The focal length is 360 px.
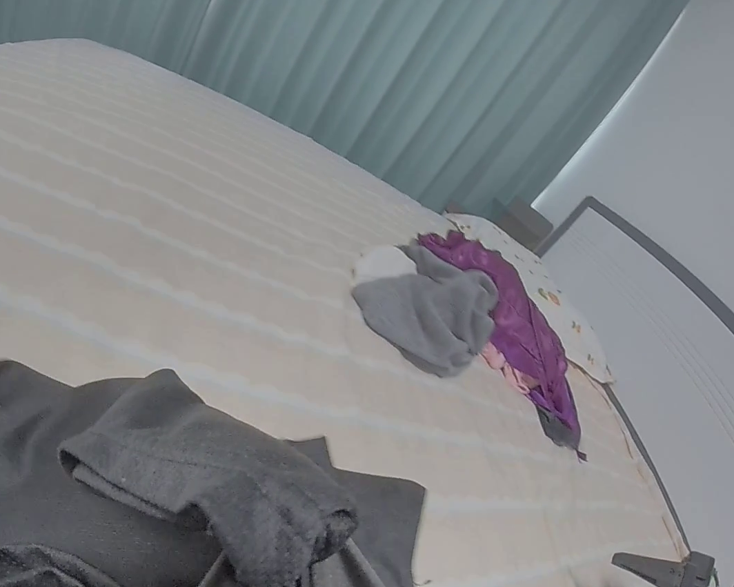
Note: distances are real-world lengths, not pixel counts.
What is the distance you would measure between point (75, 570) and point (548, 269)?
64.07 inches

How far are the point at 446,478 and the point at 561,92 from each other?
176.9 cm

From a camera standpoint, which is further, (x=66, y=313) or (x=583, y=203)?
(x=583, y=203)

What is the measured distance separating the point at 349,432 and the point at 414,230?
73.7 cm

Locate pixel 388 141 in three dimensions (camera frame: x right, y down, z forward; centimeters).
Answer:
(10.5, -66.0, 153.7)

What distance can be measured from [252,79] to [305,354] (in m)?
1.404

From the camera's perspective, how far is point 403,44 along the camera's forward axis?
1311 millimetres

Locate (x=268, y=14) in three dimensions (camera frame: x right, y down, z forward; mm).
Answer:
(-325, -1099, 1177)

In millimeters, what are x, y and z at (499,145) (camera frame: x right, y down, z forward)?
(625, -681, 1609)

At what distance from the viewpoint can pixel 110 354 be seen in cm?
20.4

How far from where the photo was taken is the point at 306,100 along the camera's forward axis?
54.73 inches

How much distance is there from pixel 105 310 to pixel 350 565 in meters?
0.260

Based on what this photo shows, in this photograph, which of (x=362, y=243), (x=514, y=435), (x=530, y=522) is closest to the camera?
(x=530, y=522)

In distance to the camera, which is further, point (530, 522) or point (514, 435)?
point (514, 435)

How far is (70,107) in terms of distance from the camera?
1.410 feet

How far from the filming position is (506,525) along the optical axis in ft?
1.065

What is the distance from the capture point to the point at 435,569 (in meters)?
0.236

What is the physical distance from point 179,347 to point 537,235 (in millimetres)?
1617

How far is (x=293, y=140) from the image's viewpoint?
101.1 centimetres

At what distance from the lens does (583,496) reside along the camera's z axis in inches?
18.66

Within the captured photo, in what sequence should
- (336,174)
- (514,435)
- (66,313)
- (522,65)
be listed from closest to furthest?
(66,313) < (514,435) < (336,174) < (522,65)

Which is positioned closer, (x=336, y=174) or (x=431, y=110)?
(x=336, y=174)

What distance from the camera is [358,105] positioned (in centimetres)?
143.5
